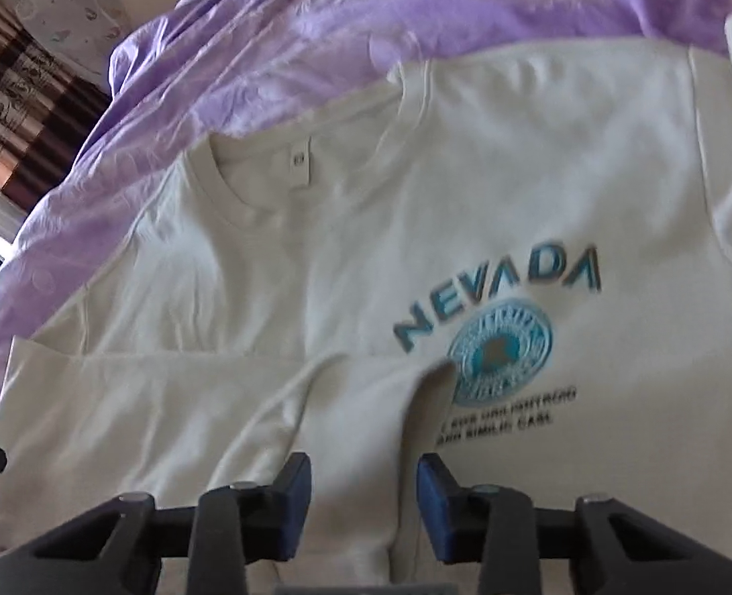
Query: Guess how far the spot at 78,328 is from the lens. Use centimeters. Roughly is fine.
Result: 38 centimeters
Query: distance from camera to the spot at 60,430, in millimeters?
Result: 310 millimeters
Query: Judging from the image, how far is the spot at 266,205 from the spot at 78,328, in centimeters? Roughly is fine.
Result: 21 centimeters
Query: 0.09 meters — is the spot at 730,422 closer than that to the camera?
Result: no
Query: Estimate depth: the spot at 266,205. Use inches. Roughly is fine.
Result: 13 inches
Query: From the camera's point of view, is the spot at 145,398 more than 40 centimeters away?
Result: no
